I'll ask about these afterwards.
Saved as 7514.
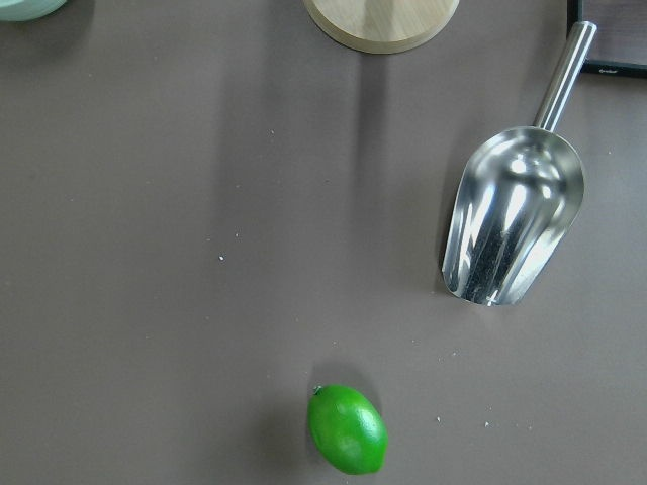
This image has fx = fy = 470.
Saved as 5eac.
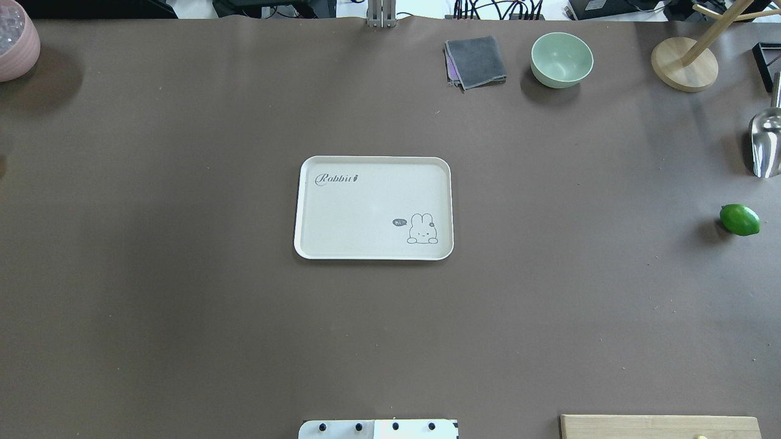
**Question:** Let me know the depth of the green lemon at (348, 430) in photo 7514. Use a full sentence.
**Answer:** As far as I can tell, the green lemon at (348, 430) in photo 7514 is 34.2 cm from the camera.

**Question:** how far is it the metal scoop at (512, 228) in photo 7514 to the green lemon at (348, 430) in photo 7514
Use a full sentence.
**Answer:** The metal scoop at (512, 228) in photo 7514 and the green lemon at (348, 430) in photo 7514 sit about 20.5 cm from each other.

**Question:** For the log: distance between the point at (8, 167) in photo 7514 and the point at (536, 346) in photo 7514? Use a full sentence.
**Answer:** The straight-line distance between the point at (8, 167) in photo 7514 and the point at (536, 346) in photo 7514 is 47.8 cm.

